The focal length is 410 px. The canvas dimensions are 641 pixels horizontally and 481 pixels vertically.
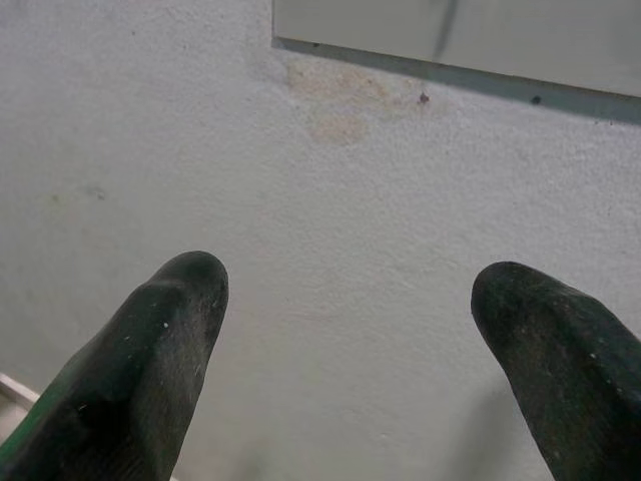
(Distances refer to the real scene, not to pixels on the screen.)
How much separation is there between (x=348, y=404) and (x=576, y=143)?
0.29 metres

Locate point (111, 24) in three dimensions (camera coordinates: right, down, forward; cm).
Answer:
(-14.8, -14.9, 27.6)

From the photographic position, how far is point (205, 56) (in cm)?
25.5

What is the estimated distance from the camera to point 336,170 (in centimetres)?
25.3

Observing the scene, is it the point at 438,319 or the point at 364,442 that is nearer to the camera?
the point at 438,319

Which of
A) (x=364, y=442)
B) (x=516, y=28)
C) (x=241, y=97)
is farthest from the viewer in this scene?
(x=364, y=442)

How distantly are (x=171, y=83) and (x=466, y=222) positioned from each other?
0.710 feet

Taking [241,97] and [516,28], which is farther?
[241,97]

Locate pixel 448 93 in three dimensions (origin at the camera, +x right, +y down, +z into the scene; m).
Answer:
(0.060, -0.073, 0.201)

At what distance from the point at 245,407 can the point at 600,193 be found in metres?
0.42

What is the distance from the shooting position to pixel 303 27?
0.709 ft

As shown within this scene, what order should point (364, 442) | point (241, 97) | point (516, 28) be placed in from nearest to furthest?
point (516, 28)
point (241, 97)
point (364, 442)

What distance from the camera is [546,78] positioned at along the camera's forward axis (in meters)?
0.18

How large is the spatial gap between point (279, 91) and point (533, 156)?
0.478 ft

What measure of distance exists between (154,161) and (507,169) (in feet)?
0.86

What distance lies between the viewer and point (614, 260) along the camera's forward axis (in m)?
0.20

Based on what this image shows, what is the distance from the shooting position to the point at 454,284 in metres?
0.26

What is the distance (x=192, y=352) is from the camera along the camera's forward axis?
0.258ft

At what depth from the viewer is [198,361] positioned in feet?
0.27

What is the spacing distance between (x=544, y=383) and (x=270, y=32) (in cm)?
22.2

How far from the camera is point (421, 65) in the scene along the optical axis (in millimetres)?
201

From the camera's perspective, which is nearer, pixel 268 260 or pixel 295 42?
pixel 295 42

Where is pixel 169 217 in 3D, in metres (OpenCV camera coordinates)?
(-0.138, -0.020, 0.355)
